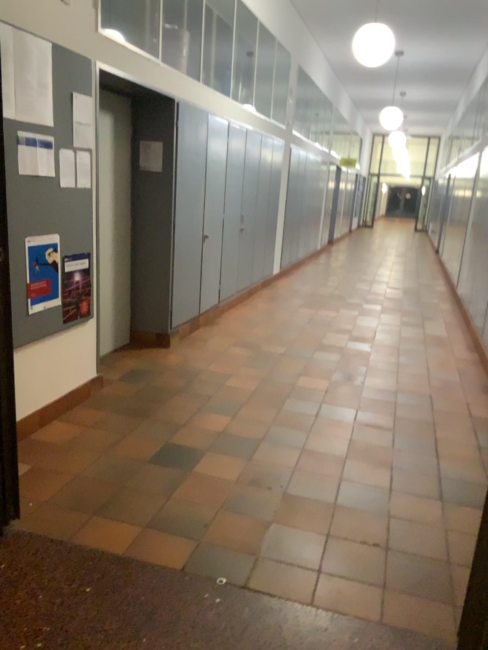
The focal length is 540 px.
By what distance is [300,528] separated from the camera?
2.40 metres

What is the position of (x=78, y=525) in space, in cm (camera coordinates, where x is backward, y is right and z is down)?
(-231, -71, 89)

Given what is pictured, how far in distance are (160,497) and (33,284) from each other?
132 centimetres

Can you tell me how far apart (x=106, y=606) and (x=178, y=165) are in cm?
360

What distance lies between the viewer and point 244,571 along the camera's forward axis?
2098 millimetres

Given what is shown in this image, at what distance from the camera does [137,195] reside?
15.5 ft

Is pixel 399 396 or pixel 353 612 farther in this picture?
pixel 399 396

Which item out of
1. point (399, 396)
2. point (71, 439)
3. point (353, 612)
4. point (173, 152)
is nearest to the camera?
point (353, 612)

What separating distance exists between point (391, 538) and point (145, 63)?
3442mm

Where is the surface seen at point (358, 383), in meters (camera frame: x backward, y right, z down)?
(-4.28, 0.92, 0.52)

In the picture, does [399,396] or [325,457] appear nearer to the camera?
[325,457]

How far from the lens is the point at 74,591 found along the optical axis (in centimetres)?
194

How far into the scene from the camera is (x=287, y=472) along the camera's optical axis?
2877mm

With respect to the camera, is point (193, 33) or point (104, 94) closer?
point (104, 94)

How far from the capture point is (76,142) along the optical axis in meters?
3.18

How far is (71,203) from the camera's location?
318 centimetres

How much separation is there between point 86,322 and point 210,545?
6.01ft

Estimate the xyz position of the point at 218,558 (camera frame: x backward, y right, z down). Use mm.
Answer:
(-2162, -98, 969)

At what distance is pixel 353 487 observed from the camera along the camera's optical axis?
277cm

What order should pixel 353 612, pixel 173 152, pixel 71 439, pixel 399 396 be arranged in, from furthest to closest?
pixel 173 152 > pixel 399 396 > pixel 71 439 > pixel 353 612

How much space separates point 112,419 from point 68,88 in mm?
1966

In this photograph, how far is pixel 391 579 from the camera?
2.11 metres

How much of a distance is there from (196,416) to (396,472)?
129 cm
